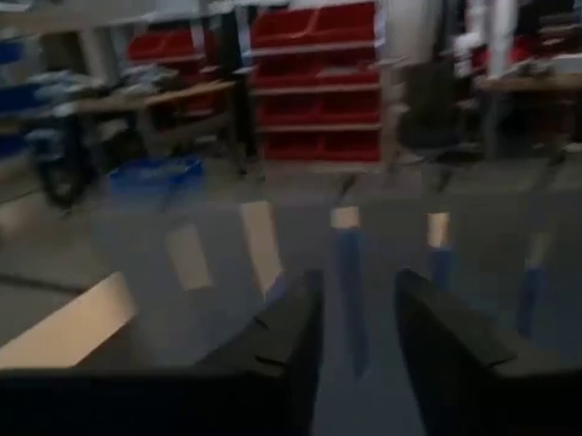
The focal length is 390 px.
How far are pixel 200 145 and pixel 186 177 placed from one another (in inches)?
50.46

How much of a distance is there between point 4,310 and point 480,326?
2.71 meters

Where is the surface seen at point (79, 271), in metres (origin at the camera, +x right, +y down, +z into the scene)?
(-1.297, 0.334, 2.526)

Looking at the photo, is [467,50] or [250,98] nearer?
[467,50]

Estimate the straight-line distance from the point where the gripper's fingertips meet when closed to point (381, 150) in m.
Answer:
3.29

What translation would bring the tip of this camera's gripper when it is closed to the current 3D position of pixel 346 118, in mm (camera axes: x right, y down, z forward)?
(443, -850, 3129)

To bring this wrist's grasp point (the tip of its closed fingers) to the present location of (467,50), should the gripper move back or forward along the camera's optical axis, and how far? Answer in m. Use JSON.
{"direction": "forward", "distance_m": 2.139}

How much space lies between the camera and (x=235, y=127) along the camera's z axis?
376.2 centimetres

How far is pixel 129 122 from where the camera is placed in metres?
3.34

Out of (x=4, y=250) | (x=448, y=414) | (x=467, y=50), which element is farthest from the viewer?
(x=4, y=250)

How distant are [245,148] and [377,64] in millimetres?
1468

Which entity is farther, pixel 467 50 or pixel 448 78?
pixel 448 78

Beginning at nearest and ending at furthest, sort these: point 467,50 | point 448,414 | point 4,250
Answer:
1. point 448,414
2. point 467,50
3. point 4,250

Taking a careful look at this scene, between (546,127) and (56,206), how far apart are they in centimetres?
421.0

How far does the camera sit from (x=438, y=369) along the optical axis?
7.5cm

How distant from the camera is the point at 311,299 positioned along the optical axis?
0.278ft

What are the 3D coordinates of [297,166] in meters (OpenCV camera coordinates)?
(0.068, -0.464, 3.560)

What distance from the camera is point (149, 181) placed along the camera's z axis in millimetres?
2622

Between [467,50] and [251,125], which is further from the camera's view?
[251,125]

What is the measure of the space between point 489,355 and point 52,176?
4.01 metres

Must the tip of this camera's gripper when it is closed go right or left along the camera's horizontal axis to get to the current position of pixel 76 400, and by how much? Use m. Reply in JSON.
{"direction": "left", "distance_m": 0.039}

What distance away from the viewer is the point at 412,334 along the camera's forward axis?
8.8 cm

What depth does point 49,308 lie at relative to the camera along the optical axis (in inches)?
86.39

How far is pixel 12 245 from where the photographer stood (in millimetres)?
3040

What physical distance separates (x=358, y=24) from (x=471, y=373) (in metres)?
3.34

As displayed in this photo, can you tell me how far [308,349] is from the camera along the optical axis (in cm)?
7.4

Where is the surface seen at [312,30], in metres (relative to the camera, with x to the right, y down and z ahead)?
(0.172, -1.480, 3.097)
